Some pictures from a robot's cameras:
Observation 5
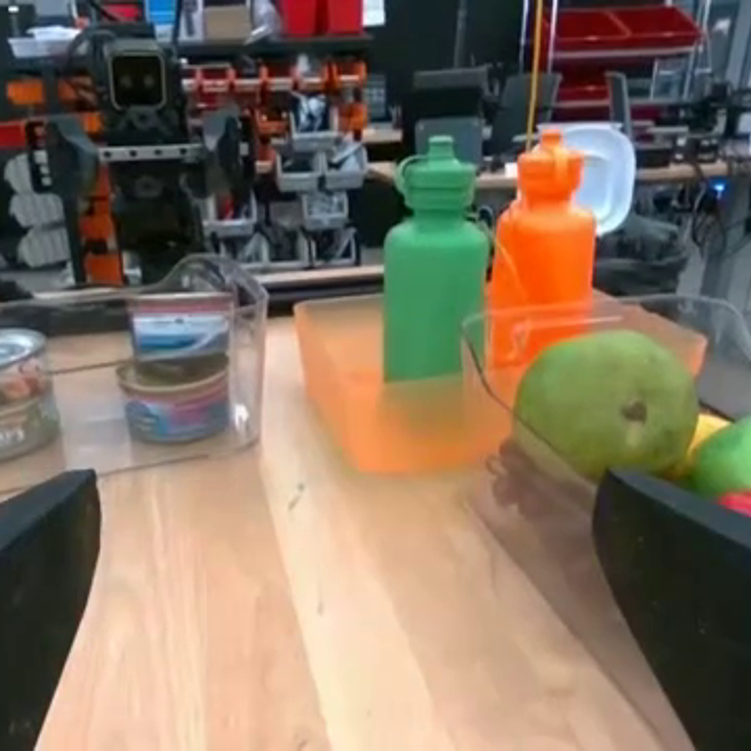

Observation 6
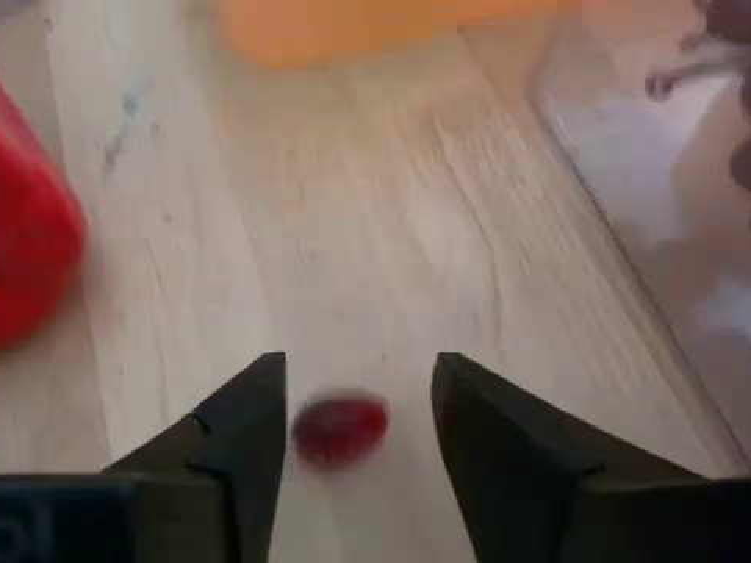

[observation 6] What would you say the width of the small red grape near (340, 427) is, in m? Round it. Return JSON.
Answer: {"answer_m": 0.02}
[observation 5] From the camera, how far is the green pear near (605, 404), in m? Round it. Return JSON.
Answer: {"answer_m": 0.30}
